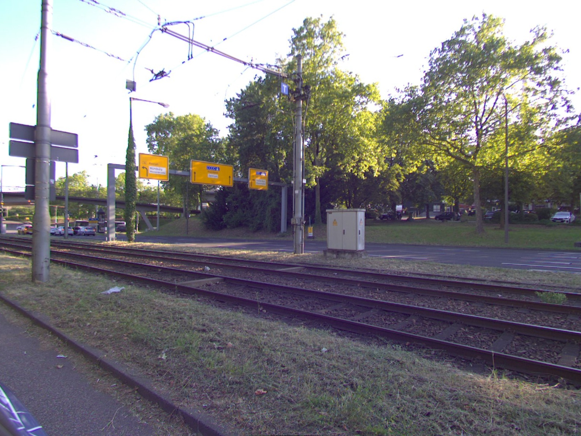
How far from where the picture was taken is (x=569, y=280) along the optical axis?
8.42 metres

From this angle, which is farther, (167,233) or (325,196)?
(167,233)

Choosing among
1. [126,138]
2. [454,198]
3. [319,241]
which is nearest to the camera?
[126,138]

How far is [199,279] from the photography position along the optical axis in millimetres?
10123

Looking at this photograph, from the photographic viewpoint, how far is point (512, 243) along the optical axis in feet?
82.1

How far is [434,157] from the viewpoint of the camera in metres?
36.5

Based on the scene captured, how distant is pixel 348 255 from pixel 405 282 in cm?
347

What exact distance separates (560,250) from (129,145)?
92.7 feet

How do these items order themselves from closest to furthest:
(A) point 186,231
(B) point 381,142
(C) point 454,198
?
(B) point 381,142 < (A) point 186,231 < (C) point 454,198

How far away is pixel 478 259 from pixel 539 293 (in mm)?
8676

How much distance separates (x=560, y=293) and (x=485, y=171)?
28036 millimetres

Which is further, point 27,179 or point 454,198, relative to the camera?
point 454,198

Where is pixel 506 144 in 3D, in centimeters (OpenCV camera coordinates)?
(1518, -502, 2533)

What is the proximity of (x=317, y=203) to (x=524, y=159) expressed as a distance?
19.6 meters

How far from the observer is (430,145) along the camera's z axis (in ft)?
102

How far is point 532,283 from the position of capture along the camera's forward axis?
843 centimetres

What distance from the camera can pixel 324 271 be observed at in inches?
452

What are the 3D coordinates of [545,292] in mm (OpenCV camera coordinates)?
(5359, 1516, 7575)

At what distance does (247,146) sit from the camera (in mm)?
43787

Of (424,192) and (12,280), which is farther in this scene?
(424,192)

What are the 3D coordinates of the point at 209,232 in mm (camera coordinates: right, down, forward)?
(-11467, 2038, 51394)

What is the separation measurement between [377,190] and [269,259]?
3088cm

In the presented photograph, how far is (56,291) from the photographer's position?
711 centimetres
